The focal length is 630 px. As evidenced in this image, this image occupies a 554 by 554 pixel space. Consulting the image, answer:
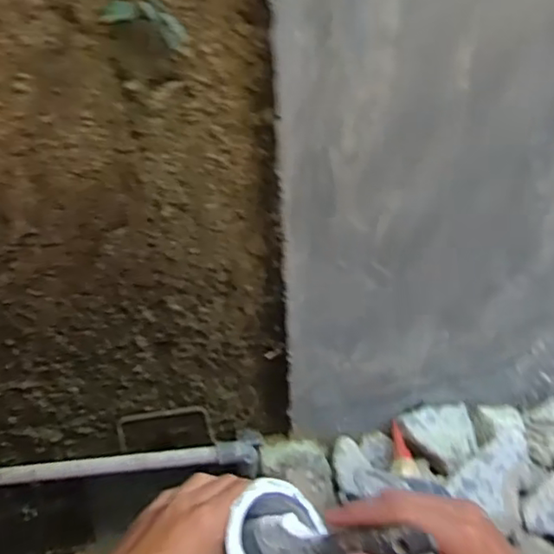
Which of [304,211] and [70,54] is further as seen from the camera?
[304,211]

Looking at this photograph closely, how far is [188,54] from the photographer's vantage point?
570mm

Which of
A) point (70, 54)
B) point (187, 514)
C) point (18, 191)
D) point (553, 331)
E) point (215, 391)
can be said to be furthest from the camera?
point (553, 331)

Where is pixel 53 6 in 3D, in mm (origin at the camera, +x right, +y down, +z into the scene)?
(-188, -227, 525)

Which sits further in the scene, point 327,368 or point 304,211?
point 327,368

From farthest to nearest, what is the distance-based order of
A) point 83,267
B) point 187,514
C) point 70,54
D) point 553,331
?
point 553,331
point 83,267
point 70,54
point 187,514

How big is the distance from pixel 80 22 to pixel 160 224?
21.6cm

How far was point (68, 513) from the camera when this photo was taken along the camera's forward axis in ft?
3.02

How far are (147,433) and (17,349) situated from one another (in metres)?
0.23

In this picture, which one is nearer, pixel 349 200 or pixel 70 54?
pixel 70 54

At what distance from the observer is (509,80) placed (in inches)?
25.40

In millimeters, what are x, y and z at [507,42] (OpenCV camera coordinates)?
(226, -229, 620)

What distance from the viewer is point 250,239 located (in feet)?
2.37

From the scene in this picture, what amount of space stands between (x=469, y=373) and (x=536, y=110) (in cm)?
43.6

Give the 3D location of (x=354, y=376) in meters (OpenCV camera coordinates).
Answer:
(0.111, 0.143, 0.900)

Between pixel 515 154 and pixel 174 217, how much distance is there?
0.39 metres

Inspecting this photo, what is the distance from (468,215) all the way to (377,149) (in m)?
0.16

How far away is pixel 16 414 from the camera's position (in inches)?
31.00

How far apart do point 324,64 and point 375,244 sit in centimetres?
22.9

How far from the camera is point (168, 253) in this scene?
697 millimetres

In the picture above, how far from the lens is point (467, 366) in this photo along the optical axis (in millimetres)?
957

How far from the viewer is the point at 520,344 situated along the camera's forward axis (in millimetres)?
961

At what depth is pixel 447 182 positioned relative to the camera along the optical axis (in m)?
0.70
